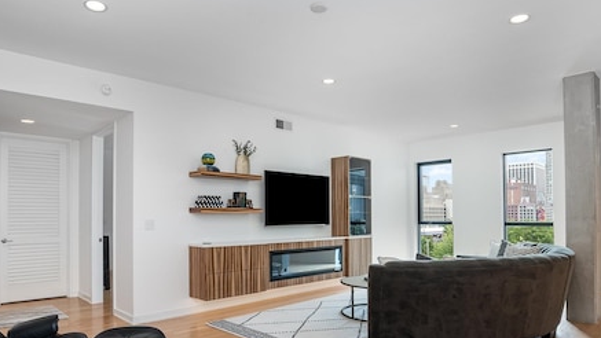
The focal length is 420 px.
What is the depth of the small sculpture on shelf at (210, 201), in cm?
522.3
